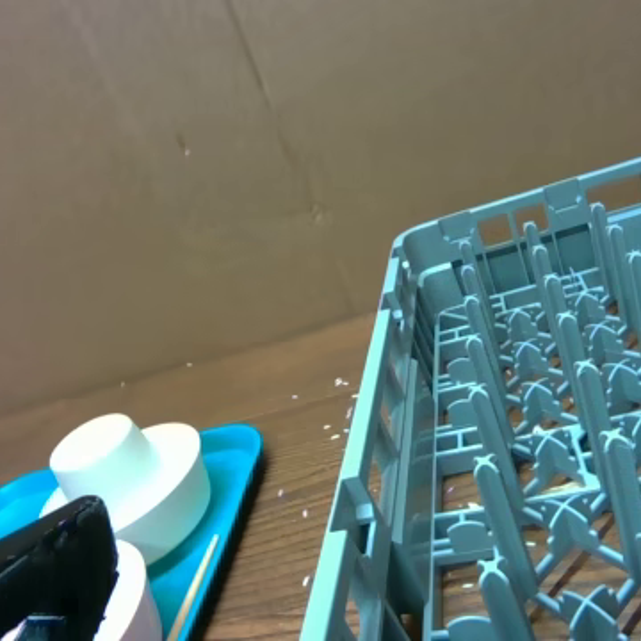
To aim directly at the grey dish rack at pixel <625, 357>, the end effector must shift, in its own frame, down.
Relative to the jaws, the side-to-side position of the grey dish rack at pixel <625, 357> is 16.7 centimetres right.
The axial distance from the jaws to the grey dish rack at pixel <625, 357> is 28.9 centimetres.
